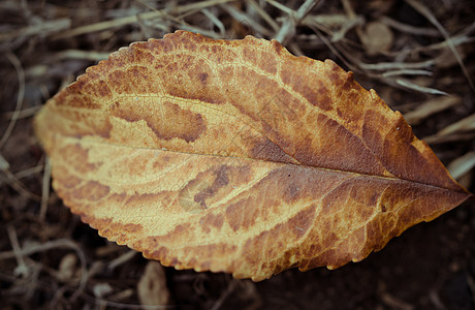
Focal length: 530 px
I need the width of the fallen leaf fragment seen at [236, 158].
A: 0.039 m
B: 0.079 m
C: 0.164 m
A
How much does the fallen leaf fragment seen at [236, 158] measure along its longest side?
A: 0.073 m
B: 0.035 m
A
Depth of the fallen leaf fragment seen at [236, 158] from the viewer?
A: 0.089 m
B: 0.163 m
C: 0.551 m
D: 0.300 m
A
